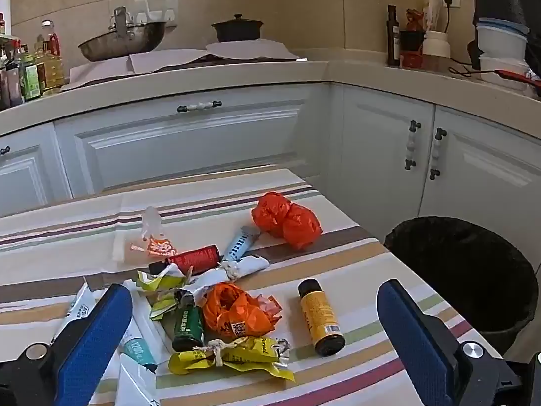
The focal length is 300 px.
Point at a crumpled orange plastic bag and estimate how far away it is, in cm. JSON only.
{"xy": [235, 312], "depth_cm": 21.2}
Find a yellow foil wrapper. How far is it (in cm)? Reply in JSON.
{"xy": [235, 358], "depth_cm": 19.6}
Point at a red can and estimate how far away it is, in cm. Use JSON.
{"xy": [196, 258], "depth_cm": 28.9}
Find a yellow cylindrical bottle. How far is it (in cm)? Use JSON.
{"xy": [319, 317], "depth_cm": 21.4}
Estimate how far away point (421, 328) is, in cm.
7.7
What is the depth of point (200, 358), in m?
0.189
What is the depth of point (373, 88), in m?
0.698
